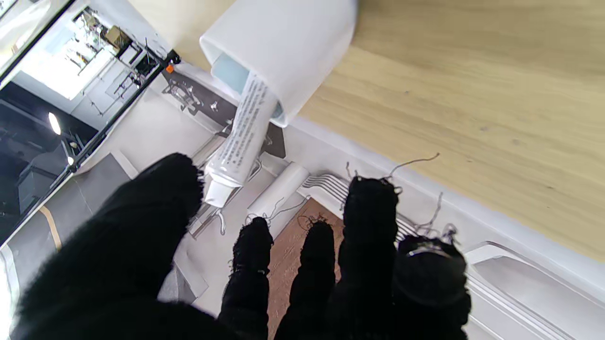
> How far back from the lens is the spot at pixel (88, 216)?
31.7 inches
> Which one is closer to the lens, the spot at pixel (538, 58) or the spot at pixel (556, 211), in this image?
The spot at pixel (538, 58)
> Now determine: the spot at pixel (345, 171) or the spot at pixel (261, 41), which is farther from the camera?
The spot at pixel (345, 171)
